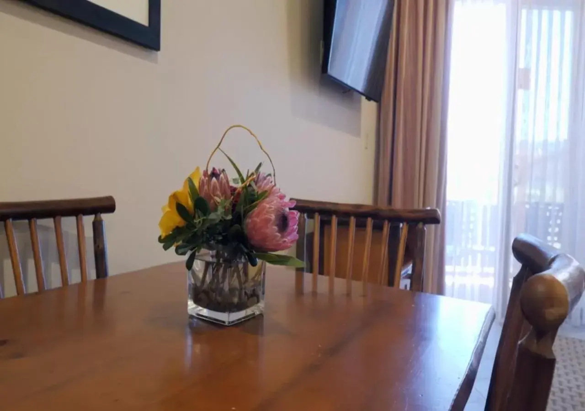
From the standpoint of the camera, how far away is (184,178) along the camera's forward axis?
1.48 meters

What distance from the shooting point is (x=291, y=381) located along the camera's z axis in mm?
561

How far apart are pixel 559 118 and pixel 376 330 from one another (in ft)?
10.1

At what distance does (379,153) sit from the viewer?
3.32 meters

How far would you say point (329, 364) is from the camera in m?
0.62

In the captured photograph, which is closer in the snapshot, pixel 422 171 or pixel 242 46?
pixel 242 46

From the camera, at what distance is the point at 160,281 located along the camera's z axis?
1.02 m

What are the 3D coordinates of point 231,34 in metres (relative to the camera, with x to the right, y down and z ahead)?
(-0.22, -0.62, 1.69)

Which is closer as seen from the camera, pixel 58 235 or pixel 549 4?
pixel 58 235

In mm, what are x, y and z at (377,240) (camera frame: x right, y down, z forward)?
(428, 176, 2348)

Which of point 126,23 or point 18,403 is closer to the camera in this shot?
point 18,403

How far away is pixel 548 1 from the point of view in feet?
10.4

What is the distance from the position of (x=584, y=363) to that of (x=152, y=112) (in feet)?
8.69

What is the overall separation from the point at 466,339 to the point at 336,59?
1748 millimetres

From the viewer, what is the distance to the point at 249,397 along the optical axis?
0.51 meters

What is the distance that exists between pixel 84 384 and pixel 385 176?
291 cm

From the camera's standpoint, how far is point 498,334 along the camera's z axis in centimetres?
300

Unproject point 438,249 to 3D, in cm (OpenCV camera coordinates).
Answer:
(102, 31, 324)

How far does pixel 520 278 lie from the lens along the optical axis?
76 cm

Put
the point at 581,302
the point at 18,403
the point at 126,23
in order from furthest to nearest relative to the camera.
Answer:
the point at 581,302
the point at 126,23
the point at 18,403

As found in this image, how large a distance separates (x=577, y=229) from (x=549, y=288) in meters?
3.38

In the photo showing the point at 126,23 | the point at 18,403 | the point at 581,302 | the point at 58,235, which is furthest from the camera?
the point at 581,302

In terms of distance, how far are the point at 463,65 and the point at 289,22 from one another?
1720 millimetres
